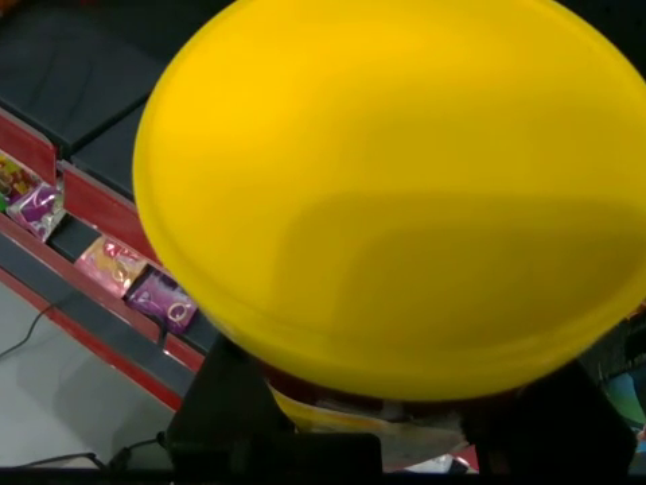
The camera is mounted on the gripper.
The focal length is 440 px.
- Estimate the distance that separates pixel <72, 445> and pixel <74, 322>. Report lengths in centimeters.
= 27.7
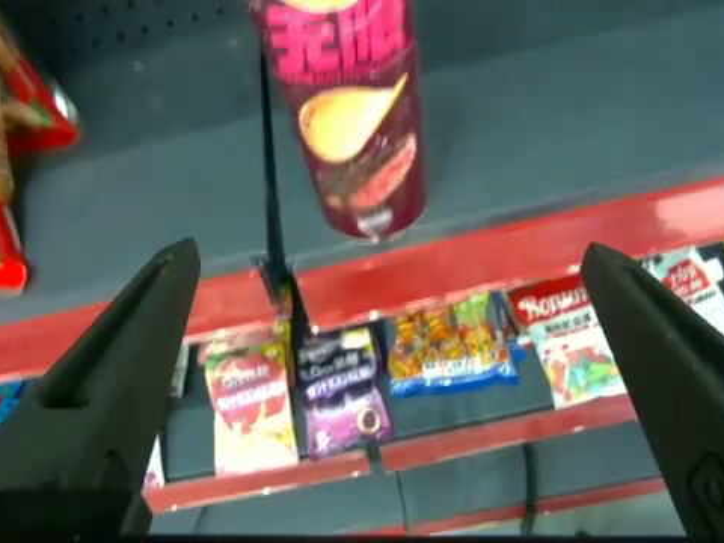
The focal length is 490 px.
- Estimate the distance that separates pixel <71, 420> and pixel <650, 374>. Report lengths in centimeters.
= 10.3
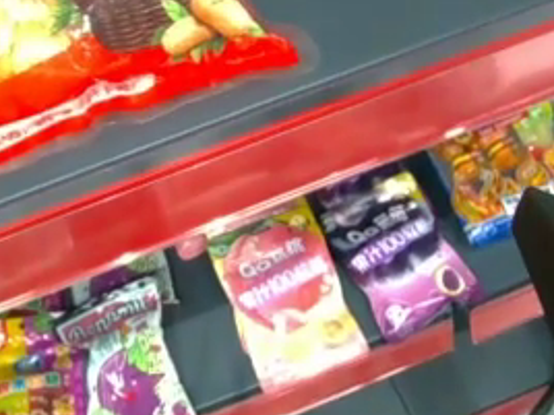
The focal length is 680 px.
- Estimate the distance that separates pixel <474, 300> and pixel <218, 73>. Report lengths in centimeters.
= 45.4
